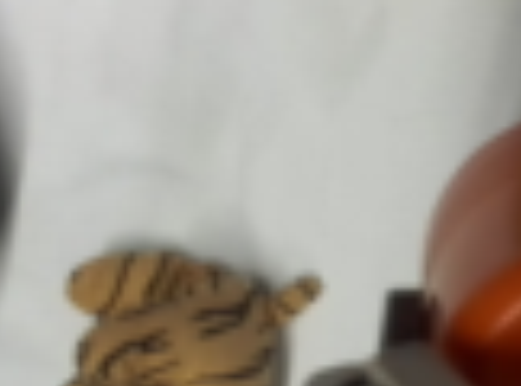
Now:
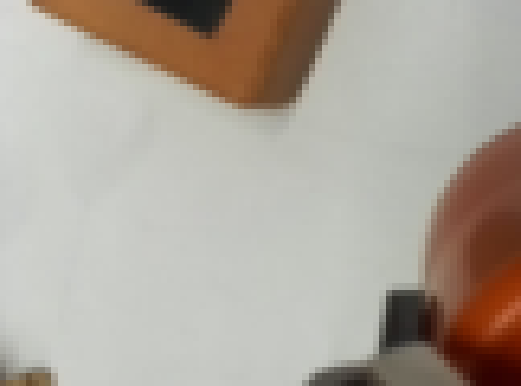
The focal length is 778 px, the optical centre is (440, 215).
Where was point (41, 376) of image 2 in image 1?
[313, 281]
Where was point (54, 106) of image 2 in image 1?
[284, 17]
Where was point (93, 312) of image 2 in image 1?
[352, 211]
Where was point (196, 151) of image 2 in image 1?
[434, 34]
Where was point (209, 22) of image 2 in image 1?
out of view
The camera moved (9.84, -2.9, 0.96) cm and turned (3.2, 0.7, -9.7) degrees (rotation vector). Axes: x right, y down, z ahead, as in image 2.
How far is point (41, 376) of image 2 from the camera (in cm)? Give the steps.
Match in image 1: (313, 281)
Lens distortion: small
With the camera's turn undone = (313, 281) rotated by (-3.2, -0.7, 9.7) degrees = (289, 302)
Parallax in x = 289 − 41 = 248 px
Pixels from centre = 289 − 440 = -151 px
Depth = (focal length × move right − pixels from centre × move ahead) ÷ parallax = (778 × 9.84 − (-151) × 0.96) ÷ 248 = (7655.52 − (-144.96)) ÷ 248 = 7800.48 ÷ 248 = 31.5 cm
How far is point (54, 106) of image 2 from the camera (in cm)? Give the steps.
Match in image 1: (284, 17)
Lens distortion: small
With the camera's turn undone = (284, 17) rotated by (-3.2, -0.7, 9.7) degrees = (308, 38)
Parallax in x = 308 − 54 = 254 px
Pixels from centre = 308 − 440 = -132 px
Depth = (focal length × move right − pixels from centre × move ahead) ÷ parallax = (778 × 9.84 − (-132) × 0.96) ÷ 254 = (7655.52 − (-126.72)) ÷ 254 = 7782.24 ÷ 254 = 30.6 cm
